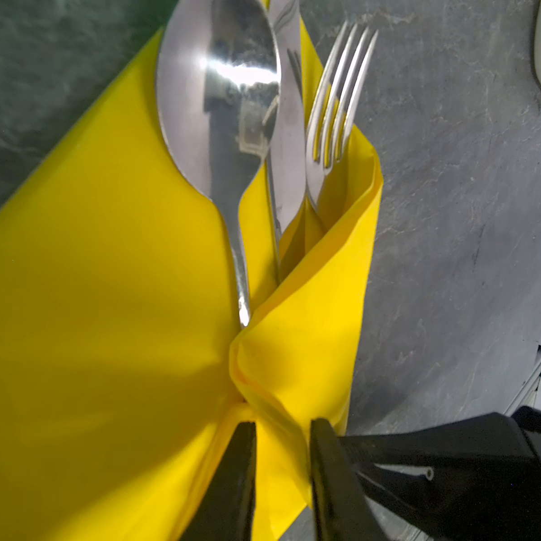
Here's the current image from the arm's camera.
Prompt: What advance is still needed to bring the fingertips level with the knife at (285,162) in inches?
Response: The remaining forward travel before the fingers are even with the knife at (285,162) is 1.7 inches.

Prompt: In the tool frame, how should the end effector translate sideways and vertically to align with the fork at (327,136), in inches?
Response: The in-plane displacement from the gripper axis to the fork at (327,136) amounts to 0.8 inches to the right and 3.0 inches up.

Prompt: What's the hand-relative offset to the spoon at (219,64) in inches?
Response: The hand-frame displacement from the fingertips to the spoon at (219,64) is 0.5 inches to the left, 3.8 inches up and 1.1 inches forward.

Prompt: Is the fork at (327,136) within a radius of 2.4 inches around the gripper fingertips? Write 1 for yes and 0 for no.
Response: 0

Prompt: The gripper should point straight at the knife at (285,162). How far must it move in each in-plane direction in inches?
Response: Centering the claw on the knife at (285,162) means moving it 0.2 inches to the right and 2.8 inches up.

